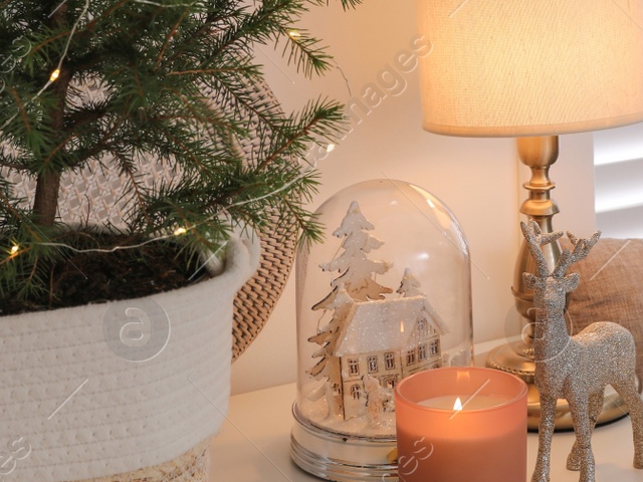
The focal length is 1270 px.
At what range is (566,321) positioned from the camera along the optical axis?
1.06m

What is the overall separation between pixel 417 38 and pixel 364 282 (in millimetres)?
290

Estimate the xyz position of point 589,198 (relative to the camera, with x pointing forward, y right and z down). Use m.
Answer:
(1.44, 0.31, -0.05)

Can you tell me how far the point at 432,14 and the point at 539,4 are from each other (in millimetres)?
101

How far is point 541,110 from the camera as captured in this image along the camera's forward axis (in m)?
1.12

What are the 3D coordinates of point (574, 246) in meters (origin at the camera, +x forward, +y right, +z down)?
(1.04, 0.21, 0.00)

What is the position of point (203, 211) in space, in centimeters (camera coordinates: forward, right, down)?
(73, -7, -2)

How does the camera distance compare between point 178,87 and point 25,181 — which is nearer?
point 178,87

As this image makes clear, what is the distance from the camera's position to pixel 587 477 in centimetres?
103

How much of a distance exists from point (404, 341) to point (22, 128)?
49 centimetres

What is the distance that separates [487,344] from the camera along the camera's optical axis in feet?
4.62

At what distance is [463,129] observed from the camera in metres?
1.15

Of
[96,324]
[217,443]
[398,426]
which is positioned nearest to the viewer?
[96,324]

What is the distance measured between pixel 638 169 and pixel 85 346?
0.94m

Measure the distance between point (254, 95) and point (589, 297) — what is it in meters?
0.47

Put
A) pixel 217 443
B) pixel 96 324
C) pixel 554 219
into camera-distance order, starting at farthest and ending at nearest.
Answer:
pixel 554 219, pixel 217 443, pixel 96 324

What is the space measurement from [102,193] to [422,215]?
0.96ft

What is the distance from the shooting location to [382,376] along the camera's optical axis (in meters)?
1.08

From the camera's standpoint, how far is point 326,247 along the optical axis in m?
1.17

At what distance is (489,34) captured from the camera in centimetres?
112

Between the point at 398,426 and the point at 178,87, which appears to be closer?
the point at 178,87

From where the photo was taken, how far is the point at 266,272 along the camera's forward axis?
124cm

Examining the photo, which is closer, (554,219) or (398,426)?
(398,426)
